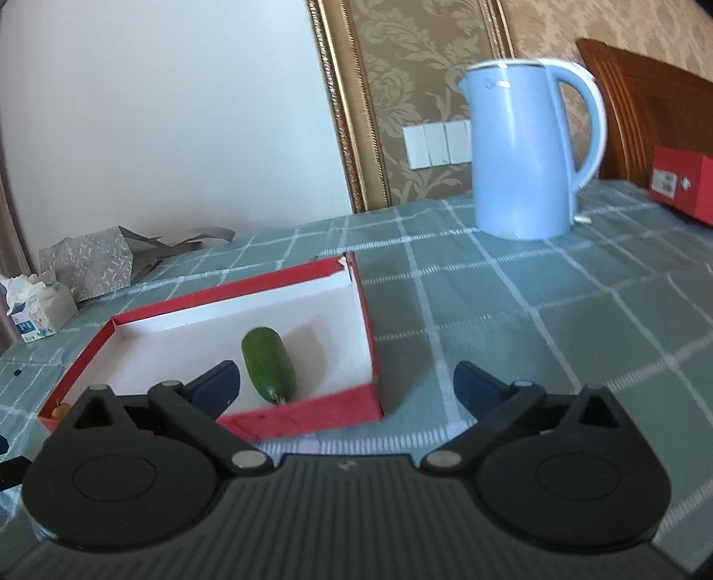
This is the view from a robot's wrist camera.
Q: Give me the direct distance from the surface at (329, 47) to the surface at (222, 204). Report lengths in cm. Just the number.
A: 46.0
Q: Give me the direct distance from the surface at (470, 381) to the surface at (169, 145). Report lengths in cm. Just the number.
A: 87.5
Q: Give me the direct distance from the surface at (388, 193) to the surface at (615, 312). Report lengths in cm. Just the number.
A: 52.1
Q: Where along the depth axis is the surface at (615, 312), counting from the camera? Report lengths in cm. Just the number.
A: 21.8
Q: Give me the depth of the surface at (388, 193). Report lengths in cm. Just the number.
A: 67.2
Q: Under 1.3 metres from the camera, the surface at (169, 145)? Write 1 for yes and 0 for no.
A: 1
